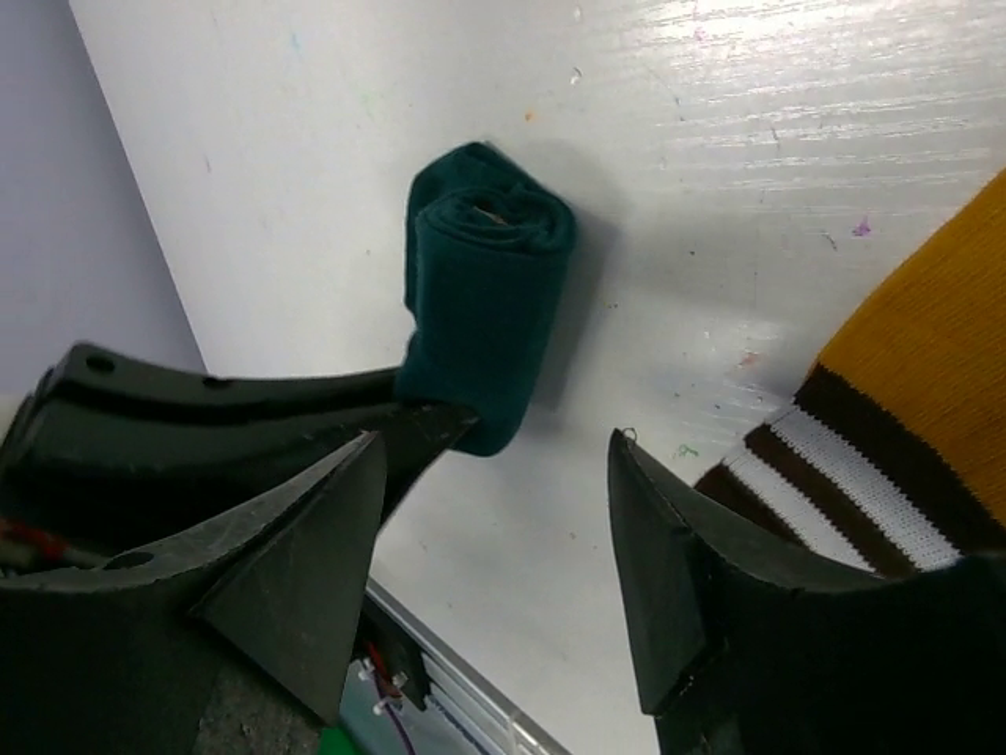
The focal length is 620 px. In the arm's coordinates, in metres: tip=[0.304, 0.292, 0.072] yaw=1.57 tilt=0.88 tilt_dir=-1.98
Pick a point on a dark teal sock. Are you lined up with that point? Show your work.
Dark teal sock: pixel (491, 239)
Where the gripper would land, going straight down: (646, 366)
Gap right in the picture ≈ -0.036 m
Gap up in the picture ≈ 0.036 m
Picture right, in the arm's axes = (cos(yaw), sin(yaw)) = (cos(1.57), sin(1.57)) = (0.001, 1.000)
Picture up, in the arm's axes = (-sin(yaw), cos(yaw)) = (-1.000, 0.001)
Move = gap right × picture right + gap up × picture up = -0.036 × (0.001, 1.000) + 0.036 × (-1.000, 0.001) = (-0.036, -0.036) m
Goal = tip + move = (0.304, 0.292) + (-0.036, -0.036) = (0.268, 0.256) m
Length of the move = √((-0.036)² + (-0.036)²) = 0.051 m
Lined up (within 0.02 m)? 0.051 ≥ 0.02, so no
